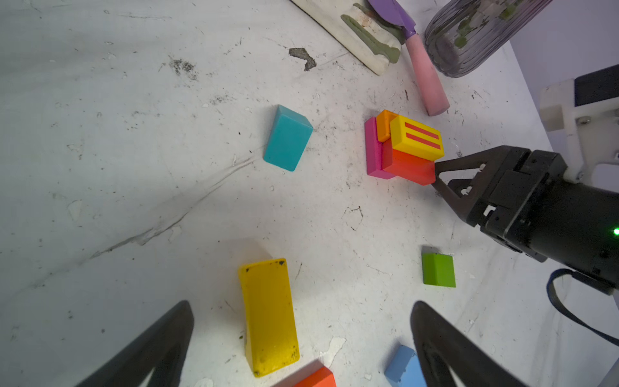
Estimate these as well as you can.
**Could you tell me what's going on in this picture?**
Colorful blocks are scattered on a scuffed white surface, with a few of them clustered together beside a black robot arm on the right. A purple utensil with a pink handle, a gray tray and a pale flat item with green markings lie near the top. Two dark, blurry fingers show at the bottom, belonging to the gripper that carries the camera.

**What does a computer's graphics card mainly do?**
It produces the images that are shown on the screen.

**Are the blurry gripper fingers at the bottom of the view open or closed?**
They are open, with a wide gap between them.

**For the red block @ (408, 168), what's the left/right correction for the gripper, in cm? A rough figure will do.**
right: 11 centimetres

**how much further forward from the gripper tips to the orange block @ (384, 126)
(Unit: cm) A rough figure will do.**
16 centimetres

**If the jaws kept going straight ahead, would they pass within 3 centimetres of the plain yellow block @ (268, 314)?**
no

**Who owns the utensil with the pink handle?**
The photo can't tell me that.

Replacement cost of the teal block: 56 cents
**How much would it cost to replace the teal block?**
It would cost 56 cents to replace.

